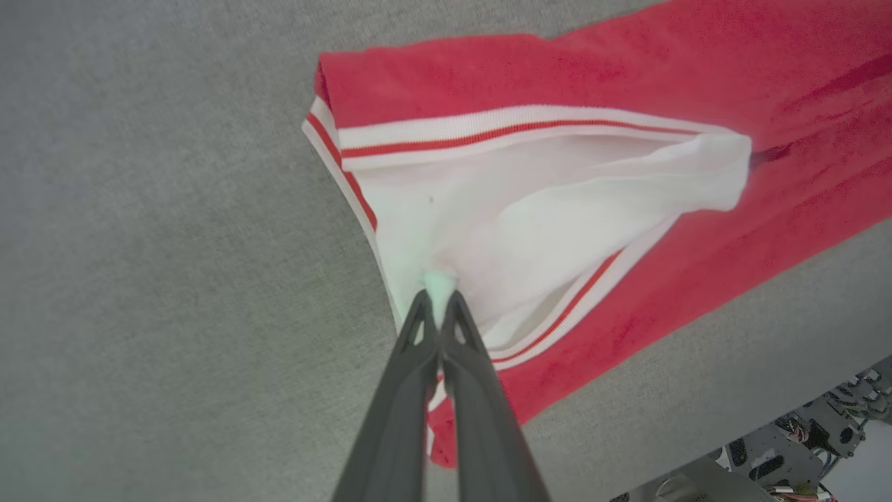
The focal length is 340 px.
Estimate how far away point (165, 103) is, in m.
0.167
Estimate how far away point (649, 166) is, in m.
0.160
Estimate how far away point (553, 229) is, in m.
0.157
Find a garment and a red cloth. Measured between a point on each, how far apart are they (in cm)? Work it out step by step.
Garment: at (642, 96), depth ≈ 16.7 cm
Red cloth: at (769, 68), depth ≈ 17.8 cm
Gap across the image ≈ 8.6 cm
Depth gap = 17.8 − 16.7 = 1.1 cm
Total distance = √(gap across the image² + depth gap²) = √(8.6² + 1.1²) = 8.7 cm
